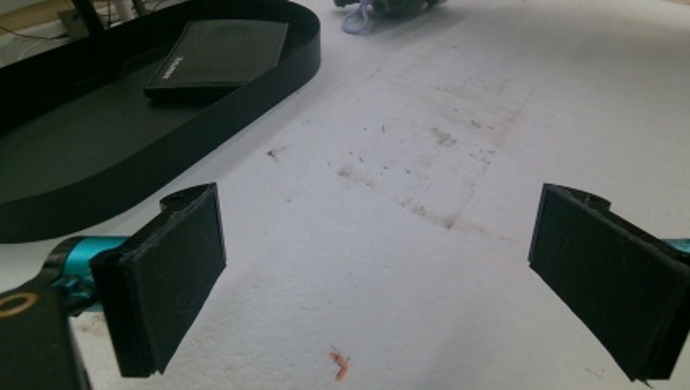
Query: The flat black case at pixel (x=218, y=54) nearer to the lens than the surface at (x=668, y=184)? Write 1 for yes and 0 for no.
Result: 0
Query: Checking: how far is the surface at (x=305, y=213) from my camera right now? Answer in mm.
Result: The surface at (x=305, y=213) sits about 200 millimetres away.
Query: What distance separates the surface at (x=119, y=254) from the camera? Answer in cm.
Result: 6.4 centimetres or so.
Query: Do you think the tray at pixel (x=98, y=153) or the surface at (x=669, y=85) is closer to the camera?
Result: That would be the tray at pixel (x=98, y=153).
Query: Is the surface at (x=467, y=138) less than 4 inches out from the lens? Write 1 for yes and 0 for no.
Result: 0
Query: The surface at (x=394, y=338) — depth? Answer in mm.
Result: Roughly 151 millimetres.
